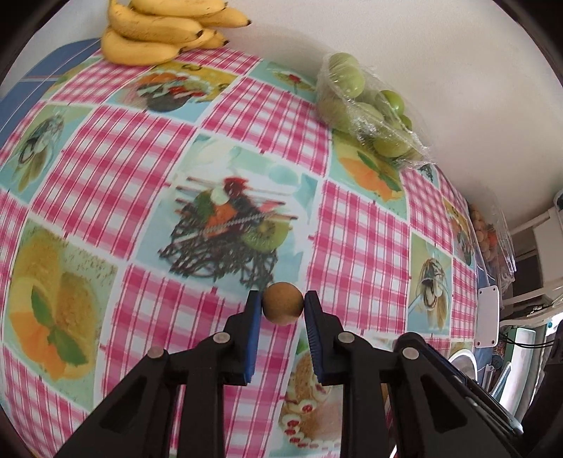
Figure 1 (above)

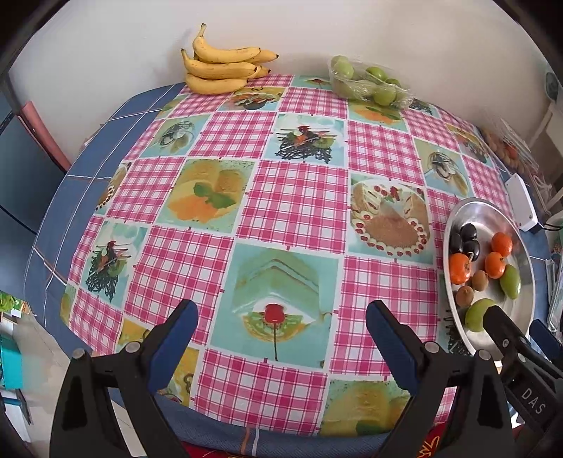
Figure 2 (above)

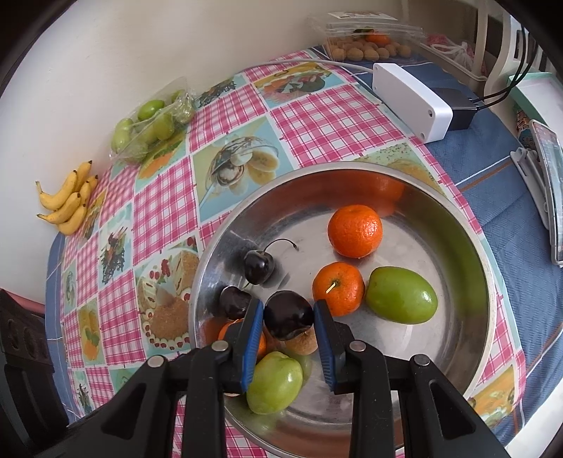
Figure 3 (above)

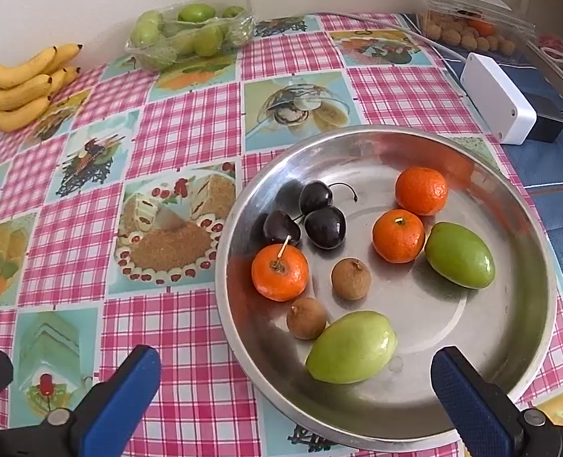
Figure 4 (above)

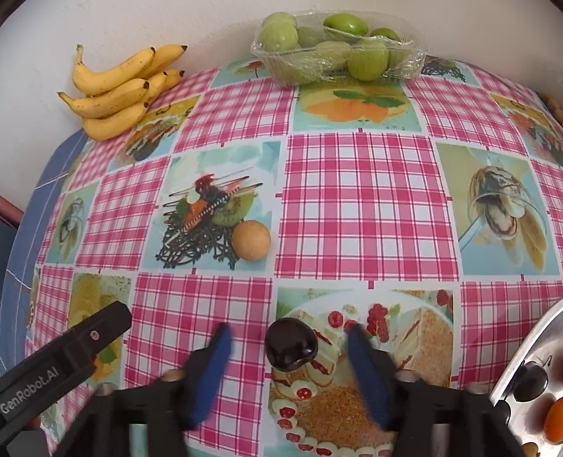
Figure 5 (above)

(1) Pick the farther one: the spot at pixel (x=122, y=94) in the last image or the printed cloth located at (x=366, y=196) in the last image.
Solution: the spot at pixel (x=122, y=94) in the last image
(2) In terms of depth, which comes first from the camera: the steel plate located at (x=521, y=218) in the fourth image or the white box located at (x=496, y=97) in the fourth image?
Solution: the steel plate
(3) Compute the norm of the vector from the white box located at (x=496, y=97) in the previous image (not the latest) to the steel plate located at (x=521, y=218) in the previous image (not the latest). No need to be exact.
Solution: about 15 cm
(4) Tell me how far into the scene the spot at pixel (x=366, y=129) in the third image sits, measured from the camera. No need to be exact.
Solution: about 20 cm
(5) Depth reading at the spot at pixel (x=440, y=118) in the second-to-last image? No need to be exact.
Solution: about 30 cm
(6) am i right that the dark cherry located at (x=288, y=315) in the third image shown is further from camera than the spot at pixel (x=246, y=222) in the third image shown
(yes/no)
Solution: no
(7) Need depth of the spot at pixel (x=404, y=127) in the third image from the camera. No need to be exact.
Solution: about 19 cm
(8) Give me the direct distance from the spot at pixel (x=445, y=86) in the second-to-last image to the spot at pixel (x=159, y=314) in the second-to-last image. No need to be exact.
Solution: about 38 cm
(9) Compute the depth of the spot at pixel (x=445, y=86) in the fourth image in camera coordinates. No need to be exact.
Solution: about 33 cm
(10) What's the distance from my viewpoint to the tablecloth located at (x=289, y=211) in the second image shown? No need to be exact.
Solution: about 26 cm
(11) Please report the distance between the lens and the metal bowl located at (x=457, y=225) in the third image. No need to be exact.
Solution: about 12 cm
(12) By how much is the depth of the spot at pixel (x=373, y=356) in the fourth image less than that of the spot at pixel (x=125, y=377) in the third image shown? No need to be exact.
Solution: 3 cm
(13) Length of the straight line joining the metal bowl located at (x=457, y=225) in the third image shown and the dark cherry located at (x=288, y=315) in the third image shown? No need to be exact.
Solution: about 14 cm
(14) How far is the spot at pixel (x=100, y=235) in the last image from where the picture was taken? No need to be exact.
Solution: about 22 cm
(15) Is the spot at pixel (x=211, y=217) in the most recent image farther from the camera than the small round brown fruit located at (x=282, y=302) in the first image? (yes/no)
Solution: yes
